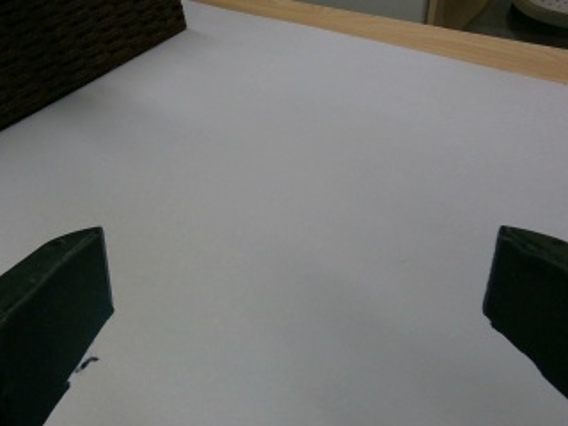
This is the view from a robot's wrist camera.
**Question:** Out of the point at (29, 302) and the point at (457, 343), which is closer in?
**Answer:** The point at (29, 302).

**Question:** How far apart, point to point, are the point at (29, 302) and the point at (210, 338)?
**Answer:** Roughly 153 mm in a straight line.

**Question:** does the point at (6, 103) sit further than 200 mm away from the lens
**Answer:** Yep.

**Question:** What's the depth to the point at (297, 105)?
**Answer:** 344 mm, roughly.

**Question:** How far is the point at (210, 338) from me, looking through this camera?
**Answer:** The depth is 206 mm.

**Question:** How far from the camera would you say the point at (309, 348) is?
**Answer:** About 198 mm from the camera.

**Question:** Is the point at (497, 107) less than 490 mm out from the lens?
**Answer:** Yep.

